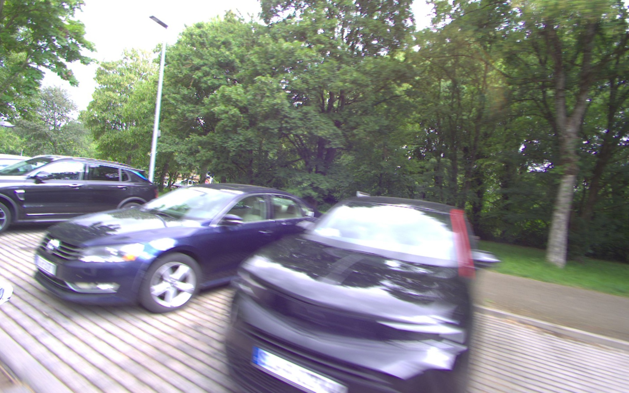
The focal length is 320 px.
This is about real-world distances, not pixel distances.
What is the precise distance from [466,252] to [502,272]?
6.27 m

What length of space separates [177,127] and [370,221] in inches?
697

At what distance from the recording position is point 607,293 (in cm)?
686

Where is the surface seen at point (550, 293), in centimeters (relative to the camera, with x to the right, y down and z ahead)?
(449, 163, 618)

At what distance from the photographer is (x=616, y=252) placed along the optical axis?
2098 cm

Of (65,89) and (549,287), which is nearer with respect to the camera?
(549,287)

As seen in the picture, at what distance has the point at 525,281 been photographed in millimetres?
7110

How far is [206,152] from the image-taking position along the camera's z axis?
16.6 meters

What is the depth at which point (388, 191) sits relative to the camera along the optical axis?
2376cm

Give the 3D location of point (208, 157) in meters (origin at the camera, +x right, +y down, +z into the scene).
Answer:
(-5.46, -2.32, 16.39)

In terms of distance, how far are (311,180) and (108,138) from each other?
1229 inches

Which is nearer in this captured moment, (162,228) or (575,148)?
(162,228)

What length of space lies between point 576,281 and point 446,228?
6.24 meters

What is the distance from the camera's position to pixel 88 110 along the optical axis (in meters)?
38.9

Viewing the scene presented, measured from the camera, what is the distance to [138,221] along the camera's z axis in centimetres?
370

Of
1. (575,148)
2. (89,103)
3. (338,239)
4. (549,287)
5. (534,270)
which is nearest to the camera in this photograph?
(338,239)

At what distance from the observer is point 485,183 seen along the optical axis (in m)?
30.4

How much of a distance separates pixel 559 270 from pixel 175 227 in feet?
33.5

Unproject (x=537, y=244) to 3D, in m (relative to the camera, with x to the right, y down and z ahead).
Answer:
(16.83, 2.86, 24.58)

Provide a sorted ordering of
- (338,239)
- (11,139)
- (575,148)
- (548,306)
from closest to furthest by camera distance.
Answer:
1. (338,239)
2. (548,306)
3. (575,148)
4. (11,139)

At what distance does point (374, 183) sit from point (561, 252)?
14.8m

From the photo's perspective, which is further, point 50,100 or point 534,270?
point 50,100

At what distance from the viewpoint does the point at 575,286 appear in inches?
281
